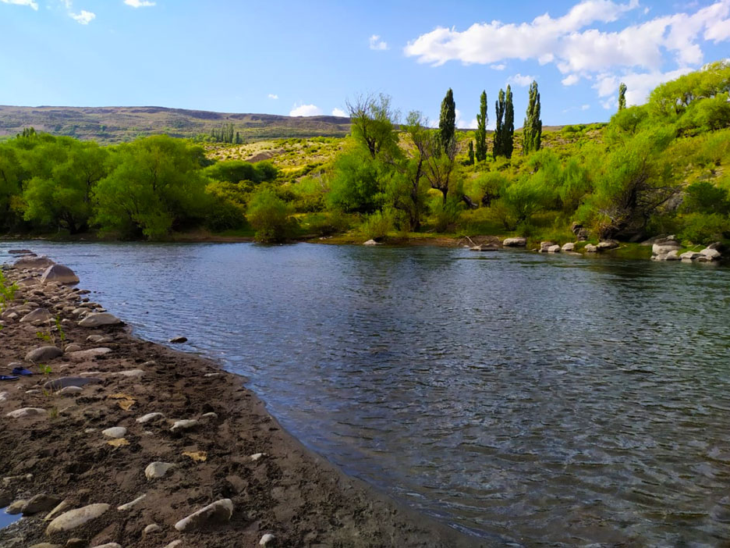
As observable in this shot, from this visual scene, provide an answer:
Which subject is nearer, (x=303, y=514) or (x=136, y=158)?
(x=303, y=514)

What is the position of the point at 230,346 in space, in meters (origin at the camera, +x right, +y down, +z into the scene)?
(-3.34, 1.79, 11.14)

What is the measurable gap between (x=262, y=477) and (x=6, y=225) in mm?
80720

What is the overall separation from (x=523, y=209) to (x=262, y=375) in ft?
159

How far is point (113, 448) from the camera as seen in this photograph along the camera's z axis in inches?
214

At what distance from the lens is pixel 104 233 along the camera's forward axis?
2381 inches

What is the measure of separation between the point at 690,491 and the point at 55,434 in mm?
7627

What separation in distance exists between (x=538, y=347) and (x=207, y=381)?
7.78 m

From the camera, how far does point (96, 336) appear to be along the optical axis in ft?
36.8

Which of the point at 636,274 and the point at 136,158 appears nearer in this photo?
the point at 636,274

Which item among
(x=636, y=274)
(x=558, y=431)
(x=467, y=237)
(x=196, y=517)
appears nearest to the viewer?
(x=196, y=517)

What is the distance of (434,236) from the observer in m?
52.7

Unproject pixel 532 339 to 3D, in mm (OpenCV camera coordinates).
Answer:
(4480, 1743, 11991)

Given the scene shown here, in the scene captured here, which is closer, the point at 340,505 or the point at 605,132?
the point at 340,505

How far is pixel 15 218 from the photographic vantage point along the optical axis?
6532 cm

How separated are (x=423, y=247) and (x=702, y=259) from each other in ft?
78.6

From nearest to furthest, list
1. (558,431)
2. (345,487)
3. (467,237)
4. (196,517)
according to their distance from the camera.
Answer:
1. (196,517)
2. (345,487)
3. (558,431)
4. (467,237)

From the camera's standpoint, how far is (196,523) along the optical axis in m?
3.99

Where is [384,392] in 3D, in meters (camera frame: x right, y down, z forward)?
(0.35, 2.14, 8.13)

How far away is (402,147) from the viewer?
59217mm

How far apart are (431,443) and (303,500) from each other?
2.19 meters

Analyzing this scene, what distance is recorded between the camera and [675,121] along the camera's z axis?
65552 millimetres

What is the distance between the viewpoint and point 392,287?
2108 centimetres
